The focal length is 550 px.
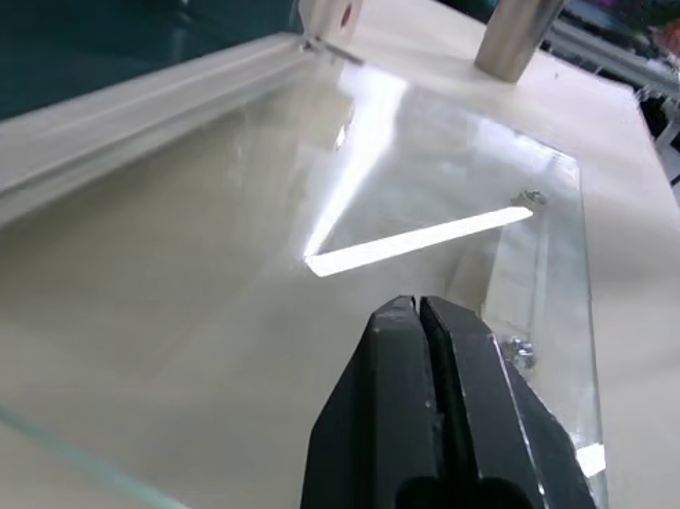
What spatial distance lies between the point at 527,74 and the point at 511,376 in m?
0.60

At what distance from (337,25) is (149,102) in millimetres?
212

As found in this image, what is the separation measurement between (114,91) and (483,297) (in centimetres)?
15.8

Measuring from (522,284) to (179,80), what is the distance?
0.17 meters

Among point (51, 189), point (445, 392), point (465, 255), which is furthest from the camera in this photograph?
point (465, 255)

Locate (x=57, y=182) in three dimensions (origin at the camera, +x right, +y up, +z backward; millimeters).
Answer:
(-80, 21, -160)

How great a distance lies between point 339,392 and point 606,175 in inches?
16.04

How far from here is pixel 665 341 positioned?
25.3cm

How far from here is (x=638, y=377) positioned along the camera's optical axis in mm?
224

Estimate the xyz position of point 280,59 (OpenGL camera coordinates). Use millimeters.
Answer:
(-33, 110, -313)

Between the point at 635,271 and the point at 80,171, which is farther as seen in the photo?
the point at 635,271

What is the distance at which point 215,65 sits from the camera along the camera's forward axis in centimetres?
25.4

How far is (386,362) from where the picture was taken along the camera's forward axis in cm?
7.0

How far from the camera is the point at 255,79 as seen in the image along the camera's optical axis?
0.28m

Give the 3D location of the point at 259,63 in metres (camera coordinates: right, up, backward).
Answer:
(-0.042, 0.099, -0.290)

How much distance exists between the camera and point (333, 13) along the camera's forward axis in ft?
1.16

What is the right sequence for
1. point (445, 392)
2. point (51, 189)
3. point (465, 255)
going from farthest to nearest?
1. point (465, 255)
2. point (51, 189)
3. point (445, 392)

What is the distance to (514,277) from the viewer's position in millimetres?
242

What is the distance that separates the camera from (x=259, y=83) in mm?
288

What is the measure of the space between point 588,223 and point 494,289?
0.14 metres

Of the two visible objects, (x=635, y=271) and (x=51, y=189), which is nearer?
(x=51, y=189)

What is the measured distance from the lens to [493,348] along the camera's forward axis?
2.84 inches

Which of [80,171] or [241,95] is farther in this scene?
[241,95]
